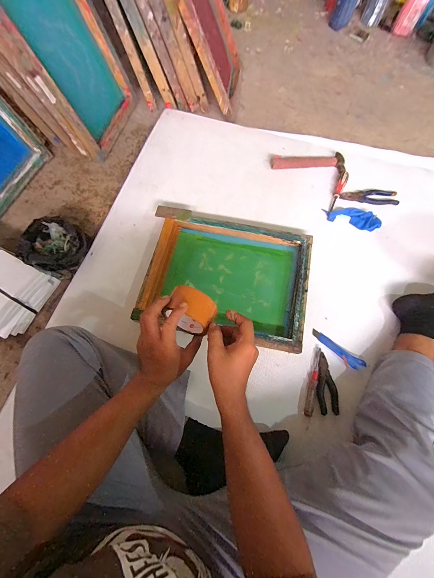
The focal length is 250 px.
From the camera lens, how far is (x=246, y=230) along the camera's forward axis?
76.0cm

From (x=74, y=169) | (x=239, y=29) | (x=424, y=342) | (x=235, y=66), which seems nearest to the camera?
(x=424, y=342)

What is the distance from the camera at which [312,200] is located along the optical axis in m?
0.840

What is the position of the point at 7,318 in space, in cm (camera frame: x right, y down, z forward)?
(-53.9, 7.5, 63.4)

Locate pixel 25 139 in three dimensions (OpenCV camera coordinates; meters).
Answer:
(-0.645, -0.504, 0.829)

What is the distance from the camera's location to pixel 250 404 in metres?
0.632

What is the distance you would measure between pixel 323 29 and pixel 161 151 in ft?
3.517

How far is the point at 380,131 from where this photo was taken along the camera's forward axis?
39.74 inches

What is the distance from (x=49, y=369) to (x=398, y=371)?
0.781 meters

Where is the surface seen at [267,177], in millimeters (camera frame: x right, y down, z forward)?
(181, -399, 882)

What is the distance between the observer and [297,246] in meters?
0.735

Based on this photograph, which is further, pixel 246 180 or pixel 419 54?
pixel 419 54

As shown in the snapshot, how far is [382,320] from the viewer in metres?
0.686

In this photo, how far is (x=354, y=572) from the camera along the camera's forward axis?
0.383m

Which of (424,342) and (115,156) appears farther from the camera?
(115,156)

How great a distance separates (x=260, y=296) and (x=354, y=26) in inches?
56.44

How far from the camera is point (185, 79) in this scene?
0.876 m

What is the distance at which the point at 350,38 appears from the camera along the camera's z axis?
1152mm

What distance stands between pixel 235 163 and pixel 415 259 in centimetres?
66.6

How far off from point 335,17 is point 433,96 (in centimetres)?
57.4

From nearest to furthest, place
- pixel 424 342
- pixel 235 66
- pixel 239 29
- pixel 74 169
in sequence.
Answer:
pixel 424 342 < pixel 74 169 < pixel 235 66 < pixel 239 29

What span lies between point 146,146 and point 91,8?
1.297ft
